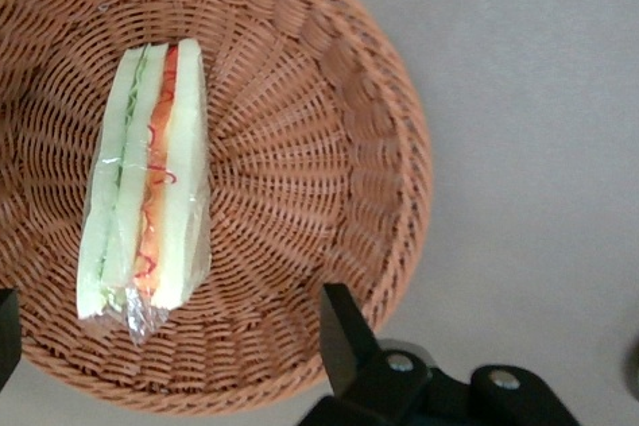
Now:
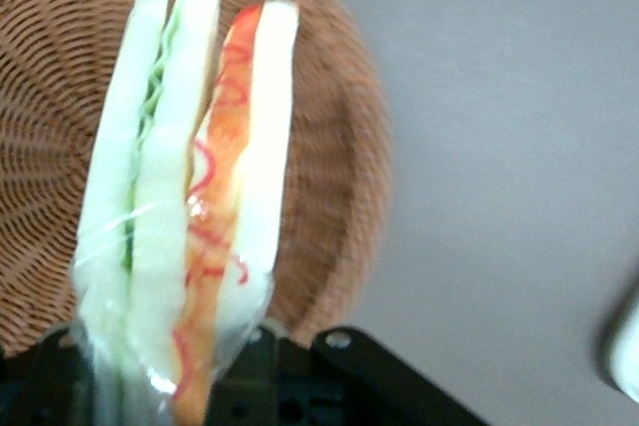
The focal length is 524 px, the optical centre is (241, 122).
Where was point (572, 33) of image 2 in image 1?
[622, 63]
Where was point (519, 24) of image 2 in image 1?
[567, 54]
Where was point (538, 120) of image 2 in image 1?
[582, 147]
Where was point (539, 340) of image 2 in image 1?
[572, 355]
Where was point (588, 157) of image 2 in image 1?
[632, 184]
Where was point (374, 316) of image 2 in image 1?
[410, 322]
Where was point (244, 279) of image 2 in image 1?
moved
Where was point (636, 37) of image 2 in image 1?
out of view
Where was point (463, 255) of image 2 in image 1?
[499, 271]
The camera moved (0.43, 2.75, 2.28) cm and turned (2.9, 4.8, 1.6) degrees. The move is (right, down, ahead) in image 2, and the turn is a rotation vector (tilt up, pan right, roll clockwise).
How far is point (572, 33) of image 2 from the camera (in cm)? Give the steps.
Same point in image 1: (622, 63)
Lens distortion: small
Without the rotation = (622, 63) rotated by (-2.9, -4.8, -1.6) degrees = (556, 83)
Disparity in y = 83 - 33 = 50 px
Pixels from centre = 83 - 122 = -39 px
Depth = (focal length · move down - pixels from centre · move ahead) / disparity = (524 · 2.75 - (-39) · 2.28) / 50 = (1441 - (-88.92)) / 50 = 1529.92 / 50 = 30.6 cm
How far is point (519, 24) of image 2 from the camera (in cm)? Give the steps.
Same point in image 1: (567, 54)
Lens distortion: small
Without the rotation = (567, 54) rotated by (-2.9, -4.8, -1.6) degrees = (506, 75)
Disparity in y = 75 - 24 = 51 px
Pixels from centre = 75 - 122 = -47 px
Depth = (focal length · move down - pixels from centre · move ahead) / disparity = (524 · 2.75 - (-47) · 2.28) / 51 = (1441 - (-107.16)) / 51 = 1548.16 / 51 = 30.4 cm
